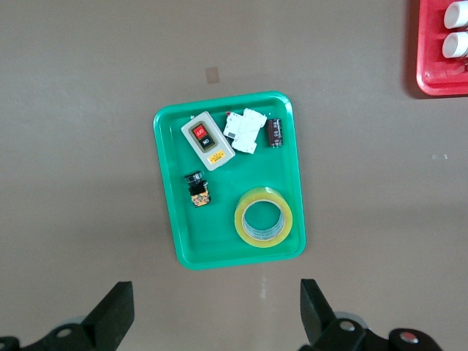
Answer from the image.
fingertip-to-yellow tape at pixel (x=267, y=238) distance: 397 mm
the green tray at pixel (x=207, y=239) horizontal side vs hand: left
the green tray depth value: 598 mm
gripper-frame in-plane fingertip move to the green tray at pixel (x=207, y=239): left 52 mm, down 104 mm
